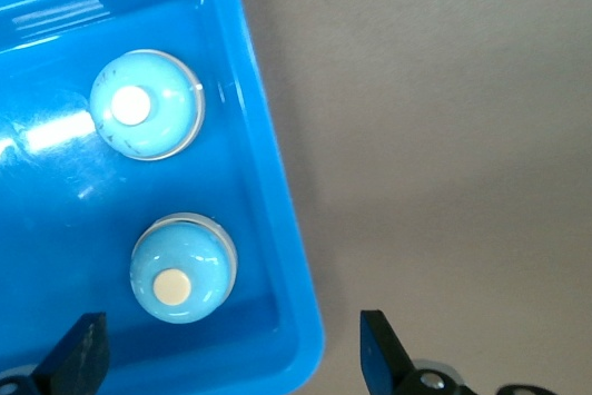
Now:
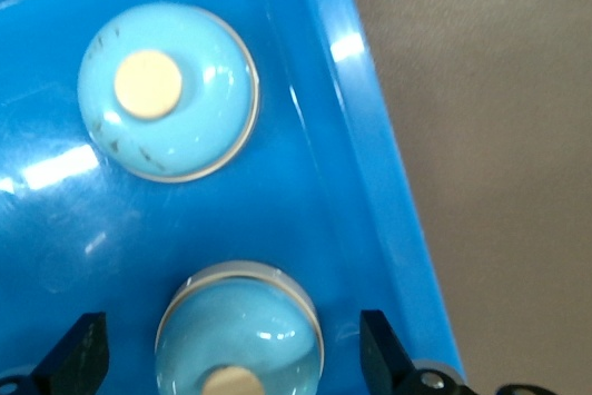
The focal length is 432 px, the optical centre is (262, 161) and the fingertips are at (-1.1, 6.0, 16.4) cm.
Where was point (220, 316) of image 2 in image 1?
[170, 242]
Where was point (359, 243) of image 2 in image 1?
[258, 206]
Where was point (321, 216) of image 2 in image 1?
[239, 187]
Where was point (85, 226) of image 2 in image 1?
[89, 185]
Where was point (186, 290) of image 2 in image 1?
[152, 228]
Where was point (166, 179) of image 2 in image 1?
[141, 159]
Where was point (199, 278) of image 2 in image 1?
[161, 221]
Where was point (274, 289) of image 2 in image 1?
[205, 230]
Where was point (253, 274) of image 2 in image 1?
[194, 220]
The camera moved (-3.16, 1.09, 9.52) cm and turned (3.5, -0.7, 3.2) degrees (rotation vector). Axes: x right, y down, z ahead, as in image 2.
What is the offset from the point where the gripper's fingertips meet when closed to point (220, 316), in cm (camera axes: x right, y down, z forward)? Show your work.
Same point in image 1: (170, 242)
Lens distortion: small
With the camera's turn undone = (170, 242) rotated by (-3.5, 0.7, -3.2) degrees = (180, 274)
Disparity in y = 274 - 316 = -42 px
Pixels from centre = 274 - 161 = 113 px
Depth = (focal length * move down - pixels from centre * move ahead) / disparity = (432 * 1.09 - 113 * 9.52) / (-42) = (470.88 - 1075.76) / (-42) = -604.88 / (-42) = 14.4 cm
Right of the camera = (x - centre x) * depth / focal length = (220 - 262) * 14.4 / 432 = -1.4 cm
Down from the camera = (y - centre y) * depth / focal length = (316 - 161) * 14.4 / 432 = 5.2 cm
Offset = (right, down, depth) - fingertips = (-1.4, 5.2, 14.4) - (-1.1, 6.0, 16.4) = (-0.3, -0.8, -2.0) cm
Between the fingers? yes
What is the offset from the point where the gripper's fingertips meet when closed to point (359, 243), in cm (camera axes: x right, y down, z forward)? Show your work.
Same point in image 1: (258, 206)
Lens distortion: small
With the camera's turn undone = (258, 206) rotated by (-3.5, 0.7, -3.2) degrees = (267, 233)
Disparity in x = 267 - 359 = -92 px
Pixels from centre = 267 - 262 = 5 px
Depth = (focal length * move right - pixels from centre * move ahead) / disparity = (432 * (-3.16) - 5 * 9.52) / (-92) = (-1365.12 - 47.6) / (-92) = -1412.72 / (-92) = 15.4 cm
Right of the camera = (x - centre x) * depth / focal length = (359 - 262) * 15.4 / 432 = 3.5 cm
Down from the camera = (y - centre y) * depth / focal length = (243 - 161) * 15.4 / 432 = 2.9 cm
Offset = (right, down, depth) - fingertips = (3.5, 2.9, 15.4) - (-1.1, 6.0, 16.4) = (4.6, -3.1, -1.0) cm
Between the fingers? no
